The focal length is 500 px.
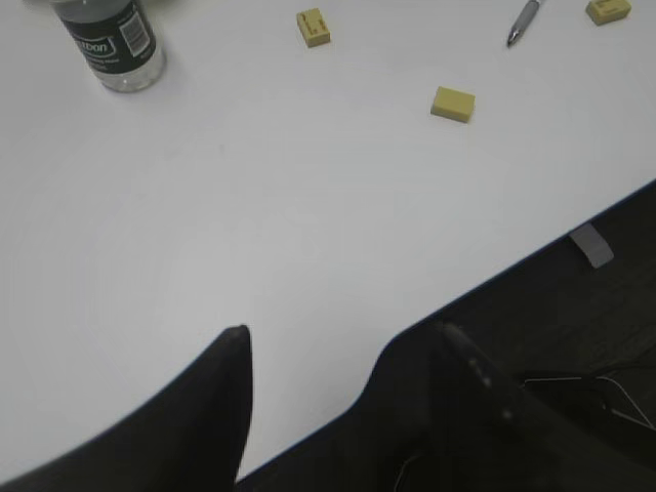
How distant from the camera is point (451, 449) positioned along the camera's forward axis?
10.1 cm

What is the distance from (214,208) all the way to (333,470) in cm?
73.1

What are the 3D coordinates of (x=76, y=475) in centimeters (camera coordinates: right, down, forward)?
(-3.1, 3.1, 6.3)

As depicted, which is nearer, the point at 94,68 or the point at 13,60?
the point at 94,68

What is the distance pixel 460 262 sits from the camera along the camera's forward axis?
358mm

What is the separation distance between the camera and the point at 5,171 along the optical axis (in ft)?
1.28

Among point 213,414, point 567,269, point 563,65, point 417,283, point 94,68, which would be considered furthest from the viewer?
point 567,269

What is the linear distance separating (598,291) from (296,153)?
91.0 cm

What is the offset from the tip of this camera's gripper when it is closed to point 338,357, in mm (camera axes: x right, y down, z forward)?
(5, 53, 210)

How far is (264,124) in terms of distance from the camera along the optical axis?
0.41m

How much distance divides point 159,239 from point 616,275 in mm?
1026

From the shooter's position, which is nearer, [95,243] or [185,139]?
[95,243]

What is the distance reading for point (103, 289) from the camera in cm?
35.1

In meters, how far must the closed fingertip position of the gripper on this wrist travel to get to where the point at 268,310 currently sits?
0.23

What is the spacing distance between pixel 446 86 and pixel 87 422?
36.3 cm

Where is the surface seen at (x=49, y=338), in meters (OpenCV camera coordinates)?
(-0.184, 0.073, 0.336)

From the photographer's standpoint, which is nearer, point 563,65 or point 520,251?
point 520,251

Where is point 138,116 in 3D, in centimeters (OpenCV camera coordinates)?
(-15.5, -9.1, 41.5)

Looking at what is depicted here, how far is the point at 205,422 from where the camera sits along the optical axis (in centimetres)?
8.3

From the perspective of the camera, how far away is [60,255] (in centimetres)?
36.1

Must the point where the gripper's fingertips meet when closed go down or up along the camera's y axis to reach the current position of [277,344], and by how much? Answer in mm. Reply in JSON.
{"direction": "down", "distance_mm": 46}

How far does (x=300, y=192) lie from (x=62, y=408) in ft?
0.70

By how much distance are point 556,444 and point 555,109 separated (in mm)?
397

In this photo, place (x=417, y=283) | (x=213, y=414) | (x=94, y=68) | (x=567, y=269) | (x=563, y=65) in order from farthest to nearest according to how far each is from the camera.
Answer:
(x=567, y=269) > (x=563, y=65) > (x=94, y=68) > (x=417, y=283) > (x=213, y=414)

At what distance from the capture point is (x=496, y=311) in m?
1.05

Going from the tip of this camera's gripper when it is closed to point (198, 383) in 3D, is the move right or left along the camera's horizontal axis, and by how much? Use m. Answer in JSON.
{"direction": "left", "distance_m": 0.025}

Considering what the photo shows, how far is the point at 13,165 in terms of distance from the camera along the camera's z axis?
15.51 inches
